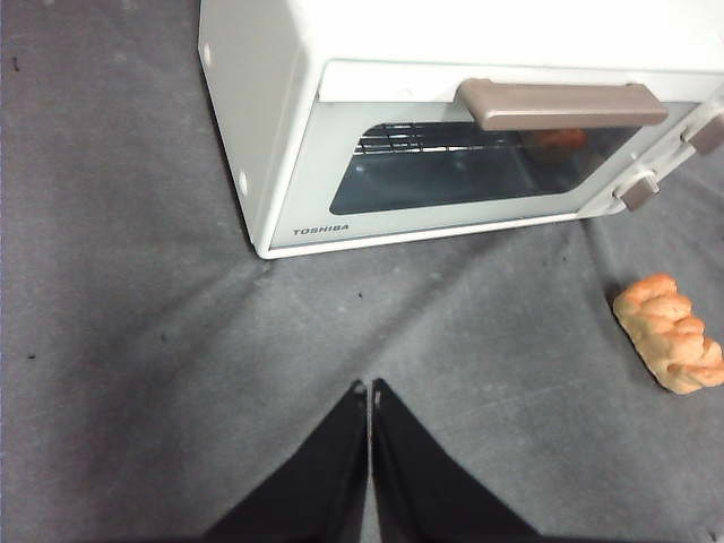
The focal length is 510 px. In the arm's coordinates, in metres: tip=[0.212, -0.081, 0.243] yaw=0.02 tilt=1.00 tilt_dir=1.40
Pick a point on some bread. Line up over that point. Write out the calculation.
Bread: at (684, 361)
Spot straight below the gripper: (266, 536)
Error right in the image ≈ 0.320 m
Error up in the image ≈ 0.134 m
Image right, in the arm's axes = (cos(yaw), sin(yaw)) = (cos(0.02), sin(0.02)) = (1.000, 0.020)
Image up, in the arm's axes = (-sin(yaw), cos(yaw)) = (-0.020, 1.000)
Move = error right × image right + error up × image up = 0.320 × (1.000, 0.020) + 0.134 × (-0.020, 1.000) = (0.317, 0.140) m
Goal = tip + move = (0.212, -0.081) + (0.317, 0.140) = (0.529, 0.059) m
Distance to move = √(0.317² + 0.140²) = 0.347 m
Lined up before the move (within 0.02 m)? 0.347 ≥ 0.02, so no
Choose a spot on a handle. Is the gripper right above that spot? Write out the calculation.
Handle: at (501, 106)
Spot straight below the gripper: (266, 536)
Error right in the image ≈ 0.073 m
Error up in the image ≈ 0.165 m
Image right, in the arm's axes = (cos(yaw), sin(yaw)) = (cos(0.02), sin(0.02)) = (1.000, 0.020)
Image up, in the arm's axes = (-sin(yaw), cos(yaw)) = (-0.020, 1.000)
Move = error right × image right + error up × image up = 0.073 × (1.000, 0.020) + 0.165 × (-0.020, 1.000) = (0.070, 0.166) m
Goal = tip + move = (0.212, -0.081) + (0.070, 0.166) = (0.282, 0.085) m
Distance to move = √(0.070² + 0.166²) = 0.180 m
Lined up (within 0.02 m)? 0.180 ≥ 0.02, so no
